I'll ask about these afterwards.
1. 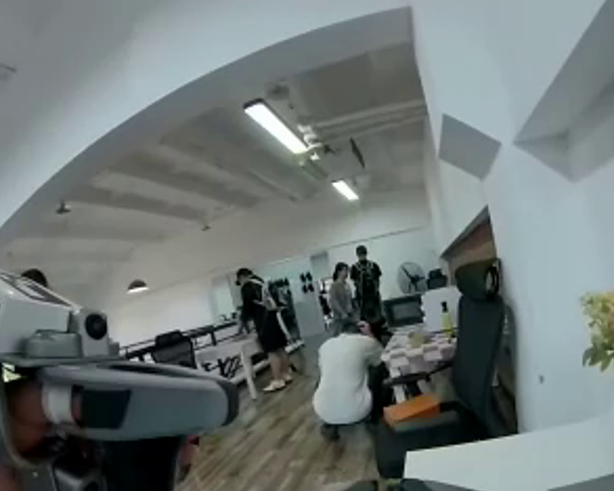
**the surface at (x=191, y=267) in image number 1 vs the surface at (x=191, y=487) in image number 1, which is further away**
the surface at (x=191, y=267) in image number 1

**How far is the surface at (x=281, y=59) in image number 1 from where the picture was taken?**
about 138cm

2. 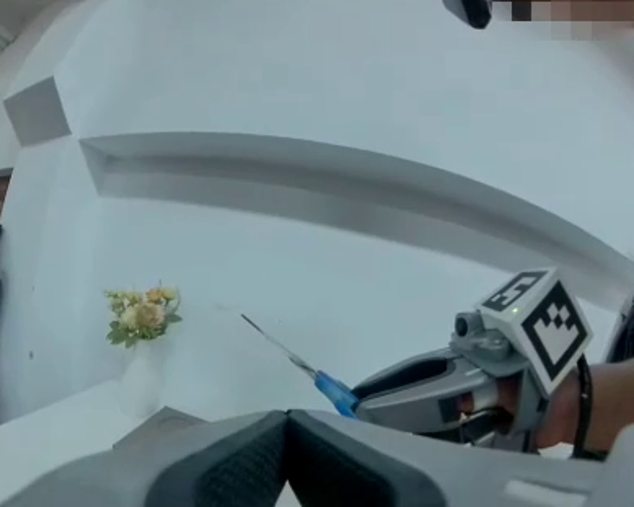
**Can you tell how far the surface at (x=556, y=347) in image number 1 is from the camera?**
about 70cm

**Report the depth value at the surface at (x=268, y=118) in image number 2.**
about 58cm

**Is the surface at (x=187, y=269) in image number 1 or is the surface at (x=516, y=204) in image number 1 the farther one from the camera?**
the surface at (x=187, y=269) in image number 1

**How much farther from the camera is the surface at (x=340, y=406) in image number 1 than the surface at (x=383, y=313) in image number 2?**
131cm

